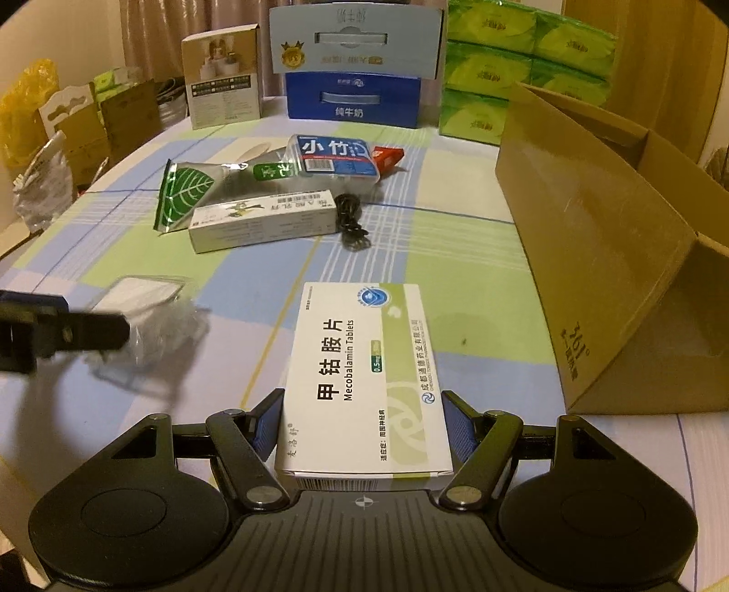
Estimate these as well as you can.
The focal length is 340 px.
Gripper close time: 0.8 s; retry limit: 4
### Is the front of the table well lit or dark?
well lit

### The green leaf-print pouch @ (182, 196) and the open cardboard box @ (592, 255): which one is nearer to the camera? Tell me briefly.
The open cardboard box.

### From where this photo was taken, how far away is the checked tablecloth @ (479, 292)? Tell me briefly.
24.3 cm or so.

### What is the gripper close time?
The gripper close time is 0.8 s.

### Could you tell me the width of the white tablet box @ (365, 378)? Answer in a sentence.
It measures about 6.1 cm.

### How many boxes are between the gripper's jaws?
There is one box between the jaws.

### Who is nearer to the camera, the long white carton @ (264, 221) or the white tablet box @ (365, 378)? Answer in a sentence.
The white tablet box is the nearer one.

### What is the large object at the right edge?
a brown cardboard box

